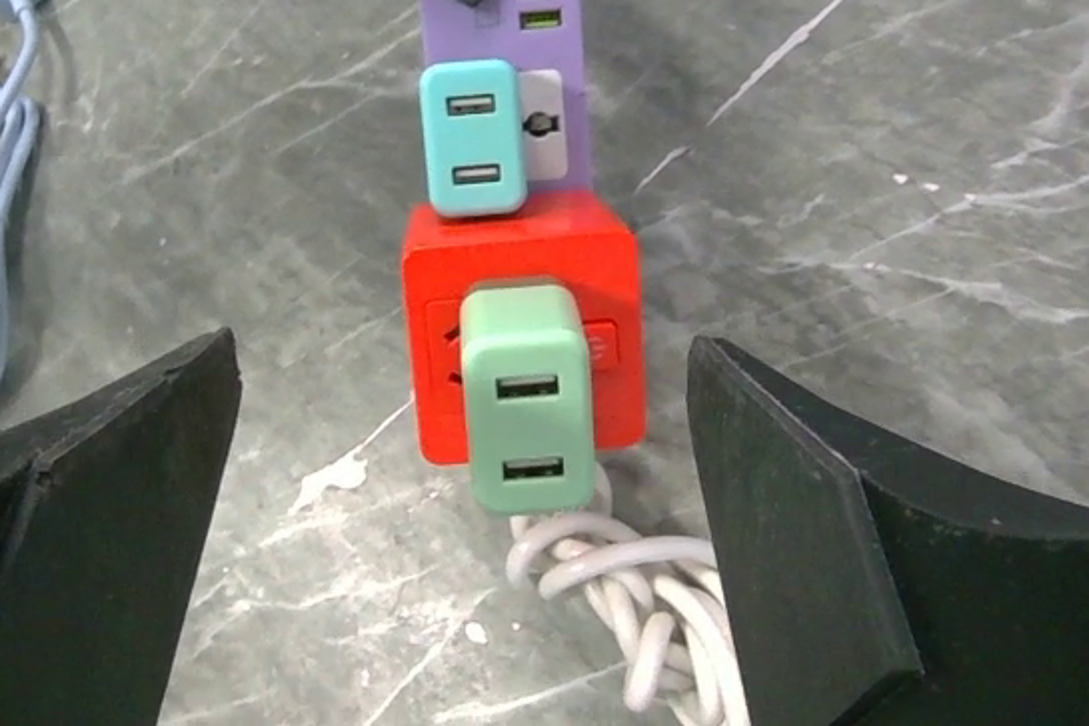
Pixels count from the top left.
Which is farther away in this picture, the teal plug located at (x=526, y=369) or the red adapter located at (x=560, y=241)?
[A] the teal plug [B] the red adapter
B
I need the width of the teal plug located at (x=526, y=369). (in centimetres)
2.8 cm
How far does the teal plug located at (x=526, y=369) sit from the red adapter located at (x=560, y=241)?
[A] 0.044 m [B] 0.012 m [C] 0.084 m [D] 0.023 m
A
